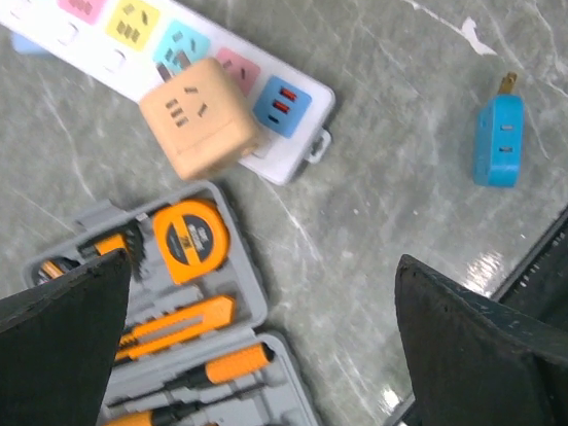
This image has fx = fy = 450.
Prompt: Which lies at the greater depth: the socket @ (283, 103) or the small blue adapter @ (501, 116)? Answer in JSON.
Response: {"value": "socket"}

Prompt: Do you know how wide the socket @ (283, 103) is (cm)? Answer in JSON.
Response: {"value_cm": 3.4}

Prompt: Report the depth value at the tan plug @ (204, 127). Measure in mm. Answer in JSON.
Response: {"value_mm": 265}

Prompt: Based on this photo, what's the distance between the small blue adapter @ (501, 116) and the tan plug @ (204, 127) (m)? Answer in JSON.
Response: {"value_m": 0.175}

